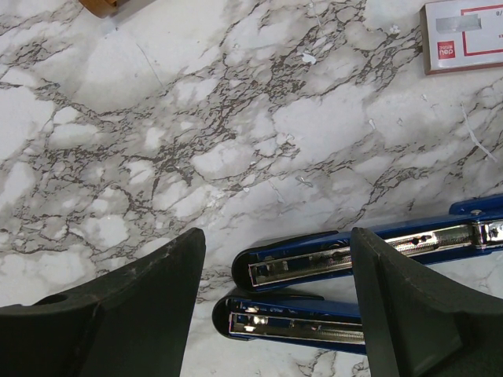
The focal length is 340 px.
Q: Along the tool's pointing axis, how far past the tip is the box at x=480, y=33? Roughly is fine. Spell it out.
A: Eleven centimetres.
Q: How far should you strafe to line up with the box at x=480, y=33? Roughly is fine. Spell it out.
A: Right twelve centimetres.
